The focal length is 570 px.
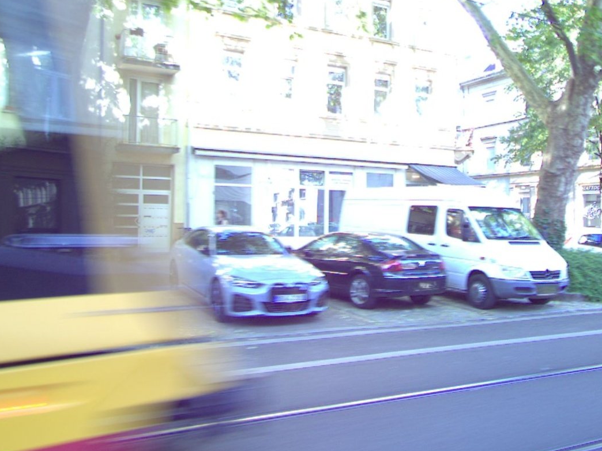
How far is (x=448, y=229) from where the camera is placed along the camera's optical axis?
12.7 m

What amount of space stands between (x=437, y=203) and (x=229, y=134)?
10.7 meters

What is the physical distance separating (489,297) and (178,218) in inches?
402

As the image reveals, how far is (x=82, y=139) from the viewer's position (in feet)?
6.61

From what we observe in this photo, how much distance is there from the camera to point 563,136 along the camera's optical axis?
47.2 feet

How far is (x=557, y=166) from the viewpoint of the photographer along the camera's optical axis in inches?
568

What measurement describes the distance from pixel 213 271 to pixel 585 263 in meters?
13.2

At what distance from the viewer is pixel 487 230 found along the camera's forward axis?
43.4 ft

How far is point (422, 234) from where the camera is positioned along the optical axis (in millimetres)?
12995

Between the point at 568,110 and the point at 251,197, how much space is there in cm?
1400

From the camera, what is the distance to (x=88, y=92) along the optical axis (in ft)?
6.65

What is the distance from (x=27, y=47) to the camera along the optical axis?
1.85 meters

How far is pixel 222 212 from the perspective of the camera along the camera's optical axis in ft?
7.55

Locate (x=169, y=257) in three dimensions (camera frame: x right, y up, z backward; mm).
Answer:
(-498, -113, -2133)

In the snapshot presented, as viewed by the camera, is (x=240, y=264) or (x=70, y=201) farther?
(x=240, y=264)

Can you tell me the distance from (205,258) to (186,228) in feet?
0.46

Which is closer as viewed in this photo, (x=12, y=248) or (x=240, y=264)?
(x=12, y=248)

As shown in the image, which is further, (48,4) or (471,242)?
(471,242)

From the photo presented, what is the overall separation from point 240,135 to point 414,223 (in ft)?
46.0

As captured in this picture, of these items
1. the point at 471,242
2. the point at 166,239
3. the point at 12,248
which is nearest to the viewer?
the point at 12,248

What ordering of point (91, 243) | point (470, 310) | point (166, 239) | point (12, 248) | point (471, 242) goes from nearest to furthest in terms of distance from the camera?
1. point (12, 248)
2. point (91, 243)
3. point (166, 239)
4. point (470, 310)
5. point (471, 242)

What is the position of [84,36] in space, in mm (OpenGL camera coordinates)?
(-766, 642, -1983)

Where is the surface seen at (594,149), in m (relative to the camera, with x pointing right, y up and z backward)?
(16.52, 4.13, -32.20)
